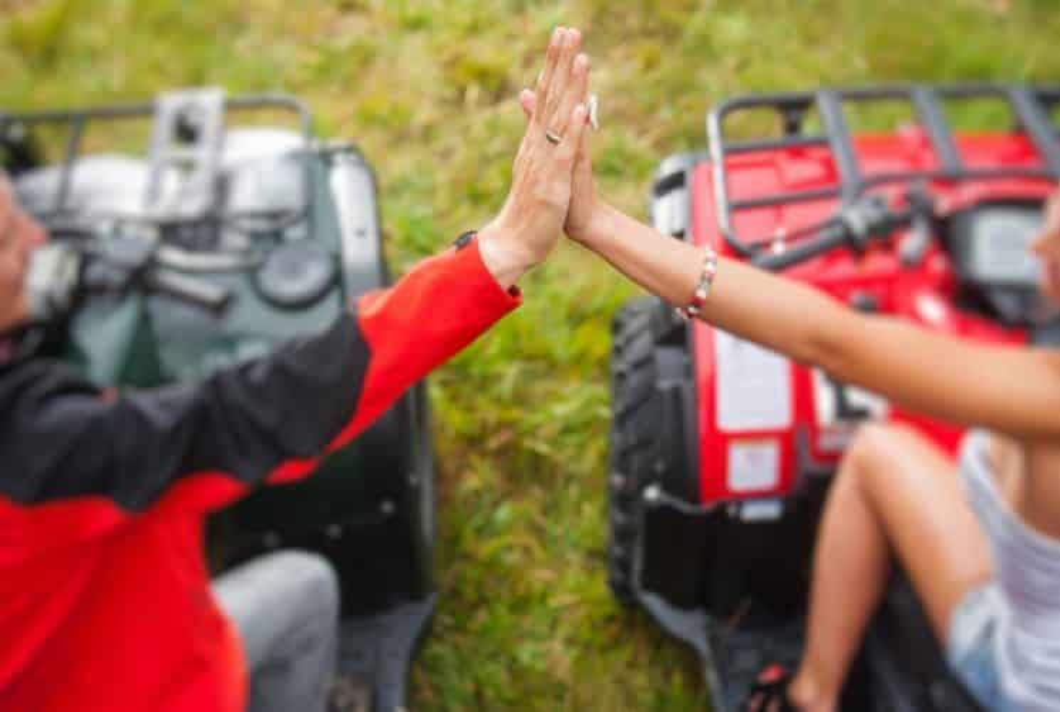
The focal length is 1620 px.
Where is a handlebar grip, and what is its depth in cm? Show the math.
Position in the image: (804, 249)
Edge pixels: (756, 265), (845, 232)
Size in pixels = √((845 − 756)² + (265 − 232)²) = 95 px
Physical size ≈ 9.6 cm
Depth = focal length × physical size / size in pixels = 1620 × 9.6 / 95 = 163.7 cm
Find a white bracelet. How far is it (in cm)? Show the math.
Position in the image: (702, 286)
Edge pixels: (687, 319), (714, 252)
Size in pixels = √((714 − 687)² + (319 − 252)²) = 72 px
Physical size ≈ 5.8 cm
Depth = focal length × physical size / size in pixels = 1620 × 5.8 / 72 = 130.5 cm
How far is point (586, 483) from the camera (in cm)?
213.0
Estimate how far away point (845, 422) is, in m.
1.72
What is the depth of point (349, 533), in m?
1.82
